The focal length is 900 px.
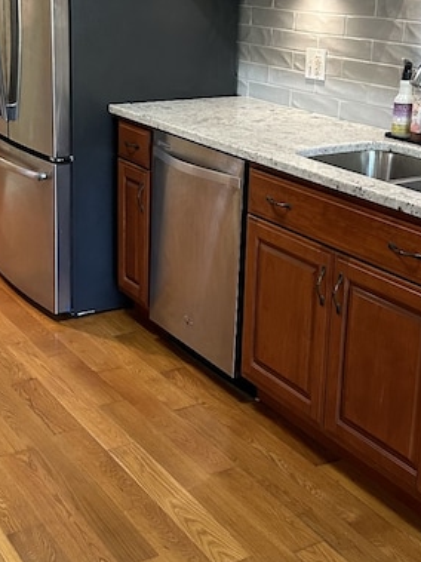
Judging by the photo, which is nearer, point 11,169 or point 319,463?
point 319,463

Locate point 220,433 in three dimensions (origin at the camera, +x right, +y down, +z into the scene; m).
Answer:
(0.03, 0.49, 2.94)

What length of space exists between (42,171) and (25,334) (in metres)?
0.66

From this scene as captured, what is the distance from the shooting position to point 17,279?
4.03m

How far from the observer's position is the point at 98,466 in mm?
2744

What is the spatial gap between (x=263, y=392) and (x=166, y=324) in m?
0.60

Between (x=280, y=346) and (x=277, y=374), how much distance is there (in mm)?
103

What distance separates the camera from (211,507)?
2.55m

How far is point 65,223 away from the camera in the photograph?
3.63 metres

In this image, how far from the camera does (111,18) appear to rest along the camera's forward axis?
3462mm

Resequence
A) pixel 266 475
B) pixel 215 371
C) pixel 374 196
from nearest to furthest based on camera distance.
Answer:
pixel 374 196 < pixel 266 475 < pixel 215 371

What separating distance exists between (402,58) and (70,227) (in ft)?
4.85

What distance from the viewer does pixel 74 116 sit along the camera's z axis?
11.5 feet

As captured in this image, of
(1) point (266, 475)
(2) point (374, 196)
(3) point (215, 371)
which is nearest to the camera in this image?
(2) point (374, 196)

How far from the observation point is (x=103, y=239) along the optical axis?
375cm

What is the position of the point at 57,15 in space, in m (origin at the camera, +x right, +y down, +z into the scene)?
(-0.58, -1.00, 3.34)

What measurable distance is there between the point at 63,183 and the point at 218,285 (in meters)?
0.87

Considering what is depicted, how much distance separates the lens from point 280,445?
2883 mm

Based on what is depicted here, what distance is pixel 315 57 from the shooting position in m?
3.40

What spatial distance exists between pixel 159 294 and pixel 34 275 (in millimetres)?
658

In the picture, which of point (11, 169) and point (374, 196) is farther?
point (11, 169)

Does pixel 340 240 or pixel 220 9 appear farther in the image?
pixel 220 9

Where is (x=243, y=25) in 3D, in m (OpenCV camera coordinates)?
(0.14, -1.10, 3.80)
